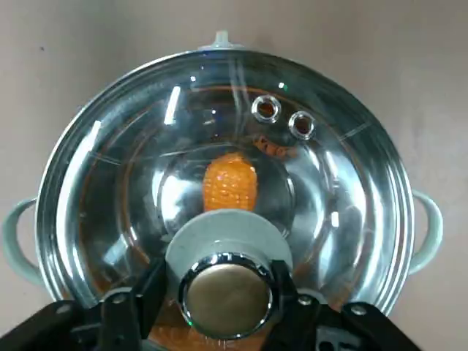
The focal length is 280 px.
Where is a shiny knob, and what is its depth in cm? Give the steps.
Pixel: (228, 293)
Endpoints: (180, 296), (272, 296)
Size in the image = 272 − 180 = 92 px
True size ≈ 4.2 cm
Distance = focal length × true size / size in the image = 280 × 4.2 / 92 = 12.8 cm
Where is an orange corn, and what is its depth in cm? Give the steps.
Pixel: (229, 182)
Endpoints: (202, 181), (257, 181)
Size in the image = 257 − 202 = 55 px
True size ≈ 4.1 cm
Distance = focal length × true size / size in the image = 280 × 4.1 / 55 = 20.9 cm
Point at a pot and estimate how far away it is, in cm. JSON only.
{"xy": [430, 224], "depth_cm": 20.8}
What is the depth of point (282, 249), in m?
0.151
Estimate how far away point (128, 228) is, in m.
0.213
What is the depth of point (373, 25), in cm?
28.2
